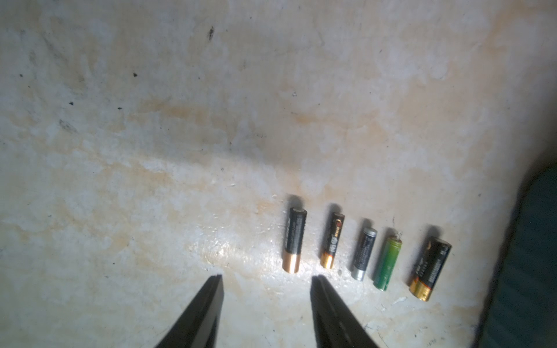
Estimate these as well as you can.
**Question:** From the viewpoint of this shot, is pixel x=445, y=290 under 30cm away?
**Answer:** Yes

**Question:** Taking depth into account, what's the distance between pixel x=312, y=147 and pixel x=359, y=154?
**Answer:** 3.8cm

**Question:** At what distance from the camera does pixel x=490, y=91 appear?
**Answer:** 14.5cm

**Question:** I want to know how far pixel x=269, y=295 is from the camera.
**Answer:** 17.3cm

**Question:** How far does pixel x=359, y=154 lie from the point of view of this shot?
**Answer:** 15.3cm

